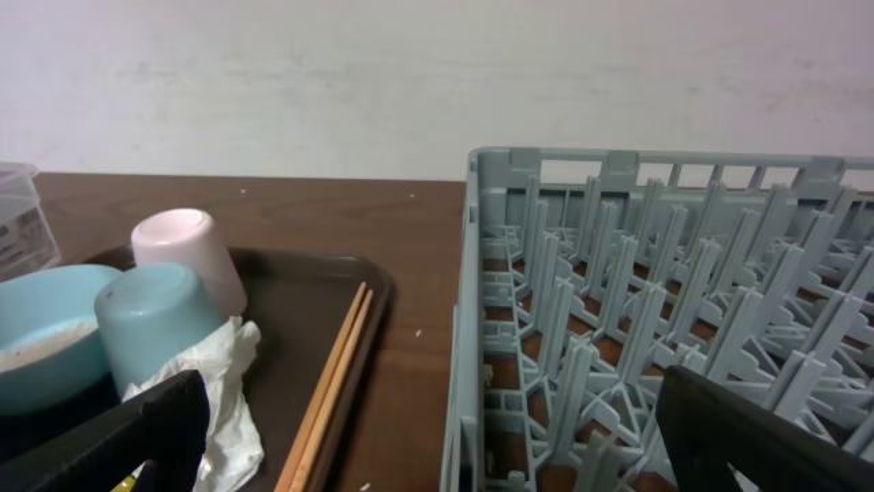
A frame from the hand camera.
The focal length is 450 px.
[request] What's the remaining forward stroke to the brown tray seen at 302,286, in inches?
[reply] 10.9 inches from the fingertips.
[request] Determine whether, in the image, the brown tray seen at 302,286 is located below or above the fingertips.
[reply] The brown tray seen at 302,286 appears above the fingertips in the image.
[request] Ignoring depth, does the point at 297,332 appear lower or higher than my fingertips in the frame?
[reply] The point at 297,332 is higher in the frame.
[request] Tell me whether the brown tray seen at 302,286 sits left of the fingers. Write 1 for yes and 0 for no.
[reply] 1
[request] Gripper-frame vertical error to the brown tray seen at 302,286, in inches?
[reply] The gripper should go 5.1 inches down.
